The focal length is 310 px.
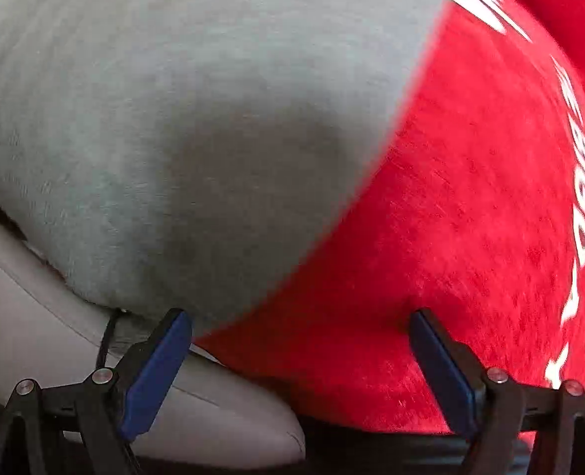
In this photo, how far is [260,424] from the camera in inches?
4.36

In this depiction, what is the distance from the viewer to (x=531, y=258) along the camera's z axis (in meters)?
0.11

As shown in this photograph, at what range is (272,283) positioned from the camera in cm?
10.8

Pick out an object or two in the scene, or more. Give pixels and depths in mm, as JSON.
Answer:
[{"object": "red cloth", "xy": [506, 214], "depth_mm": 110}]

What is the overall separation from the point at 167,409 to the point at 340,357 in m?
0.07

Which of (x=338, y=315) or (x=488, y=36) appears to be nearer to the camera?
(x=338, y=315)

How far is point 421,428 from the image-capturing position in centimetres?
10.5

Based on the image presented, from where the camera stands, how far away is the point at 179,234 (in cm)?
10.1

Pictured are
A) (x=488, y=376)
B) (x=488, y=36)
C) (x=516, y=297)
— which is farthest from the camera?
(x=488, y=36)

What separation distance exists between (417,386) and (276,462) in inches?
2.72

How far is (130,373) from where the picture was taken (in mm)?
70

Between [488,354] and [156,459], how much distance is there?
149 mm

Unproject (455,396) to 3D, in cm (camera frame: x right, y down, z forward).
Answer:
(4.6, 4.5, 7.0)

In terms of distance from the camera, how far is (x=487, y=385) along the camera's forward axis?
63 millimetres

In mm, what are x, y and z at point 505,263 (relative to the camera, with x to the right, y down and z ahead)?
(90, 11, 107)

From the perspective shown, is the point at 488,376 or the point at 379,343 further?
the point at 379,343

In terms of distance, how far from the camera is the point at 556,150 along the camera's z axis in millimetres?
129

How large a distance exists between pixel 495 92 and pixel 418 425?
16.9 cm
